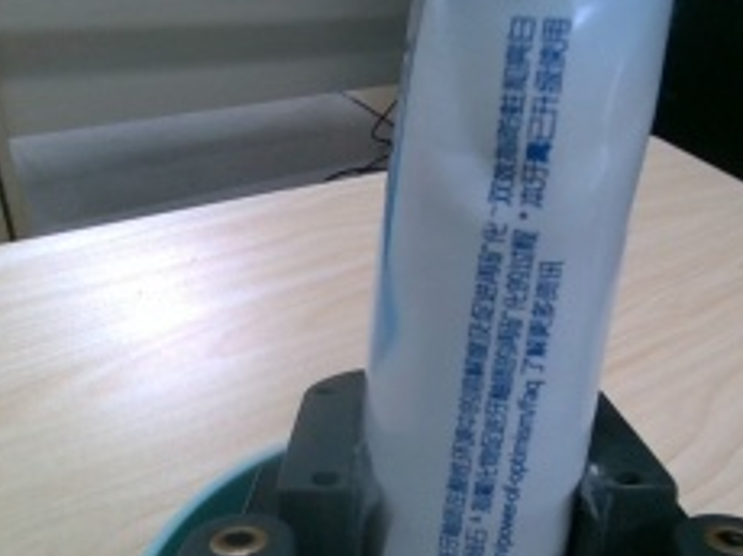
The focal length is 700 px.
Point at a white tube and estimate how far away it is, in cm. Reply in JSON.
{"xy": [531, 69], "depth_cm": 6.4}
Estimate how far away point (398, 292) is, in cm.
7.6
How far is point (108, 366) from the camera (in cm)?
27.0
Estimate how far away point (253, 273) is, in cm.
33.1
